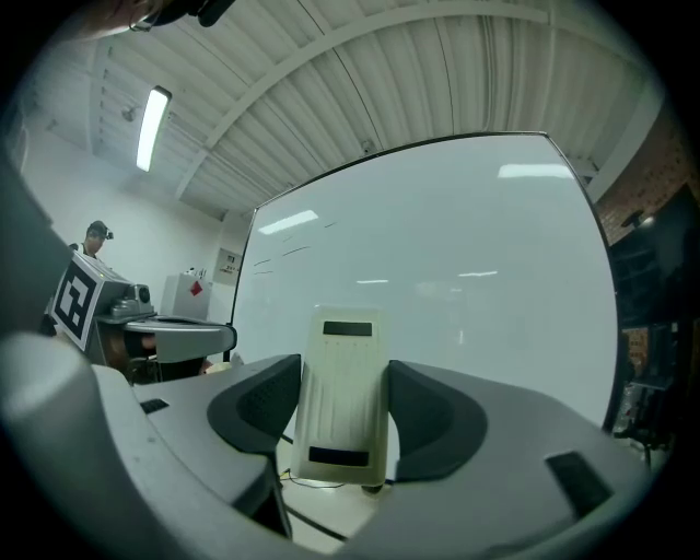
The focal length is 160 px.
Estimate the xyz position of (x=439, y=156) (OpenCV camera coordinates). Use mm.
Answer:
(237, -329, 353)

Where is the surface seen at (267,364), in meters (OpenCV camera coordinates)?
(-0.041, 0.043, 0.072)

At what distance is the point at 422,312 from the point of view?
0.294 meters

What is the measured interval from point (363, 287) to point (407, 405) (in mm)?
298

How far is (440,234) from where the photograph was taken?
0.311 meters

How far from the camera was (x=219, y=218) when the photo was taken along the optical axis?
2.201 metres

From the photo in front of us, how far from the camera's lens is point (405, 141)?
1257mm

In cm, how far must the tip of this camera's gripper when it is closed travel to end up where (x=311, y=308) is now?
31.9

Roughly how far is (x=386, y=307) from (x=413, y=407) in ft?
0.882

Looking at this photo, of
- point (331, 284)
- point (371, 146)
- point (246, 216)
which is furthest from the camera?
point (246, 216)

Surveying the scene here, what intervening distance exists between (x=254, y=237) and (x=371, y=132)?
1.422 meters

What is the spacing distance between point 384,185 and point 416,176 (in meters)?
0.087

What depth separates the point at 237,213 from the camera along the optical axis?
2.366 meters

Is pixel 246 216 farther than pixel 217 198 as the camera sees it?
Yes

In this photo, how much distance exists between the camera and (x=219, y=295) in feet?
6.604

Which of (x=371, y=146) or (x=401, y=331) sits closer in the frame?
(x=401, y=331)

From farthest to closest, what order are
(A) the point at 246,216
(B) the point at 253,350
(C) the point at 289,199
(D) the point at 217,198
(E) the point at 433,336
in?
(A) the point at 246,216 > (D) the point at 217,198 > (C) the point at 289,199 > (B) the point at 253,350 > (E) the point at 433,336

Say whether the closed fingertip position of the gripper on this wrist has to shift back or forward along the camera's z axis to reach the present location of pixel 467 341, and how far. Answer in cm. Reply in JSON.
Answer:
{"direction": "forward", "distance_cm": 14.0}

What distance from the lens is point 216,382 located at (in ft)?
0.149

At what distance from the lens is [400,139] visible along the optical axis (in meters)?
1.243

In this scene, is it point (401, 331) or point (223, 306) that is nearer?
point (401, 331)

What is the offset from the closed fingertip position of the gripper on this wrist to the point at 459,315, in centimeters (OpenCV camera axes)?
(20.3, 1.3, 15.6)

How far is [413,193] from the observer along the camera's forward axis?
1.187 feet

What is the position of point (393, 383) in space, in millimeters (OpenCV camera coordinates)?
(24, 60, 84)

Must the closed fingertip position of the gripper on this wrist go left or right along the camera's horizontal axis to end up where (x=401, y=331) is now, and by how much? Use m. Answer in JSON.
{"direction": "right", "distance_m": 0.106}

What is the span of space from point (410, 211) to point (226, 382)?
1.337ft

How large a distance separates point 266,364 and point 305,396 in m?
0.032
